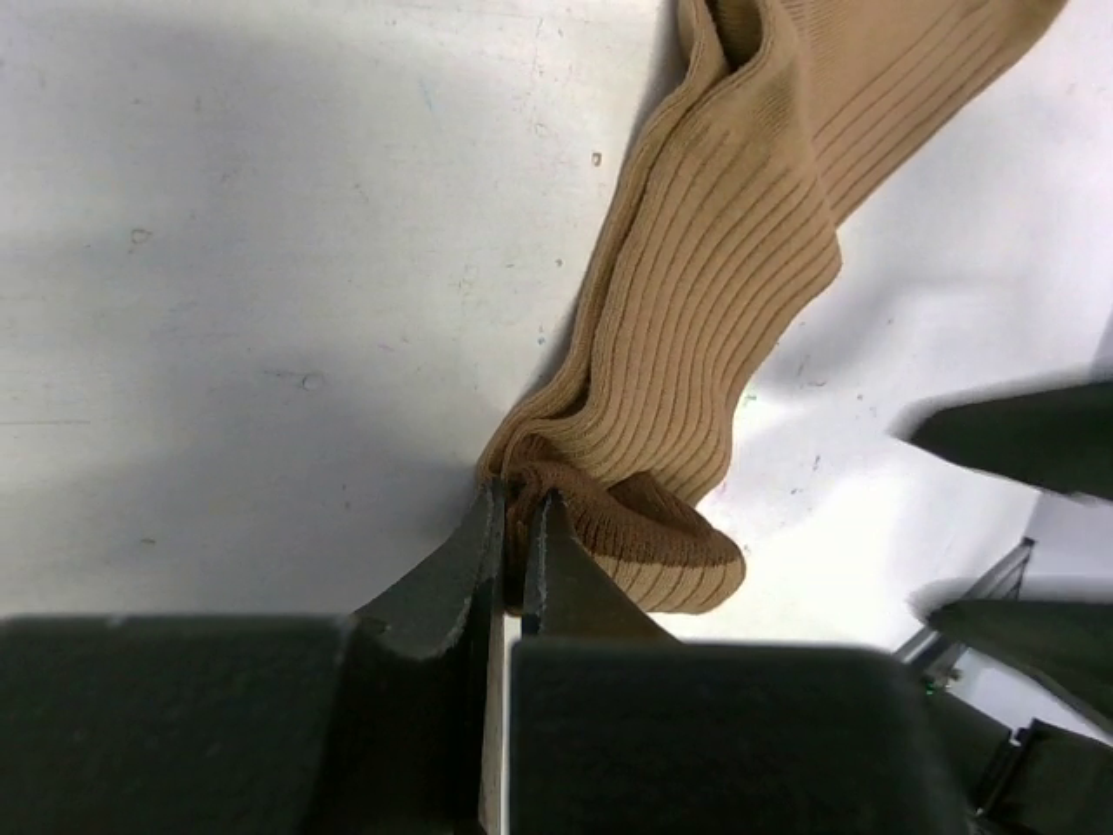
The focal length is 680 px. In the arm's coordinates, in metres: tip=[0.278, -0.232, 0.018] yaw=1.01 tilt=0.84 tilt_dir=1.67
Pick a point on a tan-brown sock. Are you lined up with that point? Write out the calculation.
Tan-brown sock: at (806, 96)
Spot straight below the gripper: (496, 484)
Offset right in the picture ≈ 0.084 m
Offset up in the picture ≈ 0.083 m
Picture right, in the arm's axes = (cos(yaw), sin(yaw)) = (cos(1.01), sin(1.01)) = (0.532, 0.847)
Picture up, in the arm's axes = (-sin(yaw), cos(yaw)) = (-0.847, 0.532)
Move = offset right × picture right + offset up × picture up = 0.084 × (0.532, 0.847) + 0.083 × (-0.847, 0.532) = (-0.026, 0.115) m
Target = tip + move = (0.278, -0.232) + (-0.026, 0.115) = (0.252, -0.117) m
Length of the move = √((-0.026)² + 0.115²) = 0.118 m
Lined up (within 0.02 m)? 0.118 ≥ 0.02, so no
